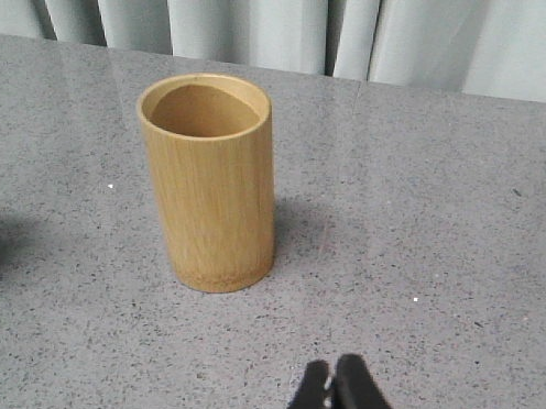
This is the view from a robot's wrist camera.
[request] Looking at the picture, what's the actual width of the bamboo cylinder?
[reply] 2.9 in.
[request] How long is the bamboo cylinder from one end to the other?
[reply] 5.7 in.
